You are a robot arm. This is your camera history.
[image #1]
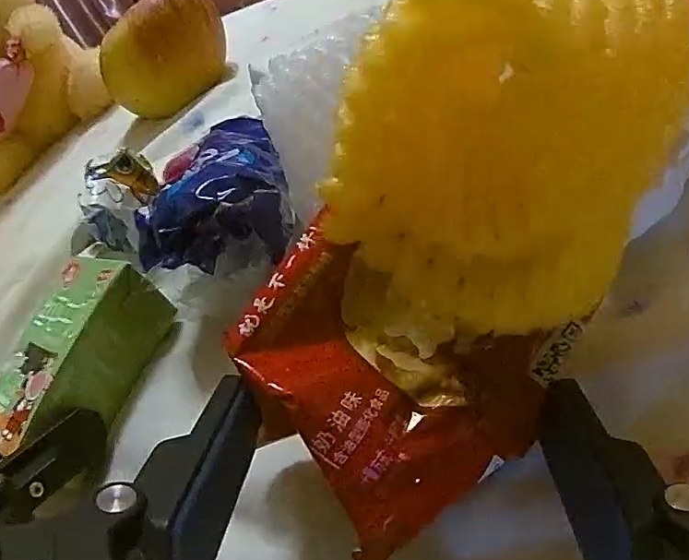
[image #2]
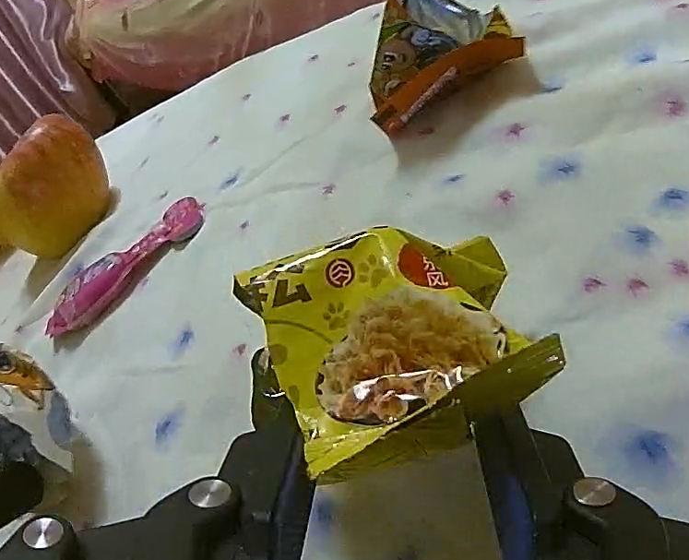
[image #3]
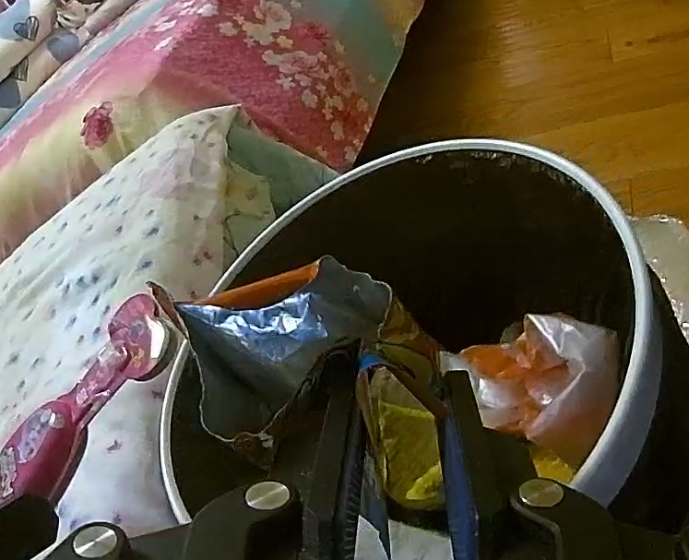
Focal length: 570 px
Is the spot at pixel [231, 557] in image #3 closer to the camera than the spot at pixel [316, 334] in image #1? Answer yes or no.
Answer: Yes.
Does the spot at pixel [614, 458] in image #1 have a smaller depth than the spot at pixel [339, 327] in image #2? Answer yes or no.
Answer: Yes.
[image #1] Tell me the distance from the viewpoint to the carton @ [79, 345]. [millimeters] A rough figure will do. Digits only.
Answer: 190
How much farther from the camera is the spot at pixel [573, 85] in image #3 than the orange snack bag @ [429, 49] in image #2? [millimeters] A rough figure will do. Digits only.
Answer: 776
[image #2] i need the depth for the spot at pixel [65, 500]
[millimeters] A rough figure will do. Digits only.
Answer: 204
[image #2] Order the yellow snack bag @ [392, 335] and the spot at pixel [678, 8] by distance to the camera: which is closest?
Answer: yellow snack bag @ [392, 335]
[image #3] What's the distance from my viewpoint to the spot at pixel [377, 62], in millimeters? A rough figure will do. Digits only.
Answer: 1053
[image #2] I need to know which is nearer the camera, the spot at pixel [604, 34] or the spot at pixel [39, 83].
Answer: spot at pixel [604, 34]
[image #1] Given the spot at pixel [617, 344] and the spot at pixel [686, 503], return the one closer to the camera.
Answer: spot at pixel [686, 503]
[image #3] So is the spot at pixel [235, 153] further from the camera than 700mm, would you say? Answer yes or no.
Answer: No.
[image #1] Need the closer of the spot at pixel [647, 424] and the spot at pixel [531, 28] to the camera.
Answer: spot at pixel [531, 28]
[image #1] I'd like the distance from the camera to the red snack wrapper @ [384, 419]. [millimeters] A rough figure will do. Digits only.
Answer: 106
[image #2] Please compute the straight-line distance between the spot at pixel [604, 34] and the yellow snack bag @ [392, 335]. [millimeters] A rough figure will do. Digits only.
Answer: 178
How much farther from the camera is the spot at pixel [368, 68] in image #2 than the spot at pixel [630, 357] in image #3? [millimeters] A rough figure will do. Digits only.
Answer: 134
